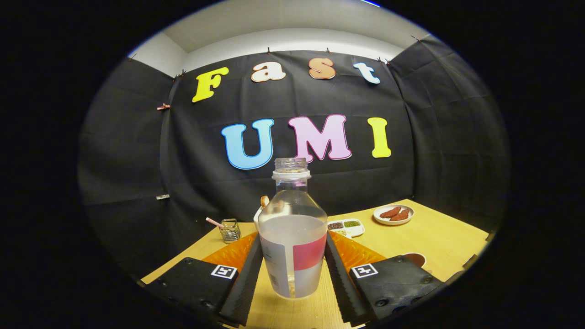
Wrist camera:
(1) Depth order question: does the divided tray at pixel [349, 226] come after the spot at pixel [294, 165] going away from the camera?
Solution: yep
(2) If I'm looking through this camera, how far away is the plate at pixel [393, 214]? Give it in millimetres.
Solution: approximately 569 mm
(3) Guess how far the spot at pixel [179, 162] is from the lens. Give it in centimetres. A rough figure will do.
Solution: approximately 73 cm
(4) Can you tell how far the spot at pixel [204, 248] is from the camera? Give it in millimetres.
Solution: approximately 462 mm
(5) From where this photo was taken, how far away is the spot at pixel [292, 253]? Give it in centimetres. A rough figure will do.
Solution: approximately 10 cm
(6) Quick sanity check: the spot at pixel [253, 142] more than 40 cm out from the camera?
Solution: yep
